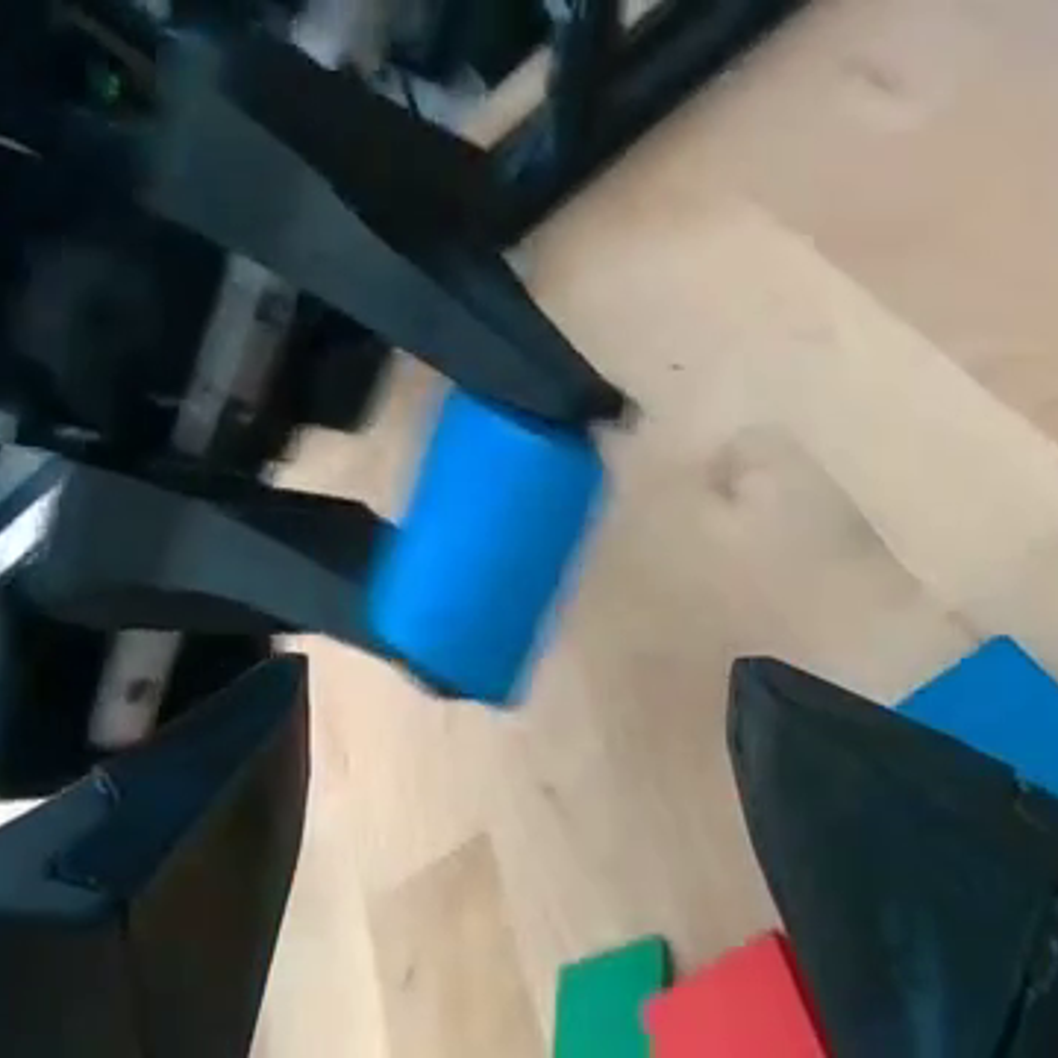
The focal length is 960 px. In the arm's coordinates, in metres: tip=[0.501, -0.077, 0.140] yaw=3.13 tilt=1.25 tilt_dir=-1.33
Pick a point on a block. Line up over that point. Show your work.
Block: pixel (483, 545)
Spot straight below the gripper: (533, 706)
Offset right in the picture ~ 0.006 m (as if seen from straight overhead; perspective puts the point's pixel left of the landing spot)
Offset up in the picture ~ 0.009 m
Picture right, in the arm's axes = (cos(yaw), sin(yaw)) = (cos(3.13), sin(3.13)) = (-1.000, 0.012)
Picture up, in the arm's axes = (-sin(yaw), cos(yaw)) = (-0.012, -1.000)
Move = offset right * picture right + offset up * picture up = 0.006 * (-1.000, 0.012) + 0.009 * (-0.012, -1.000) = (-0.006, -0.009) m
New position = tip + move = (0.501, -0.077) + (-0.006, -0.009) = (0.495, -0.086) m
Distance to move = sqrt((-0.006)**2 + (-0.009)**2) = 0.011 m
Lined up to begin with (within 0.02 m)? 0.011 < 0.02, so yes
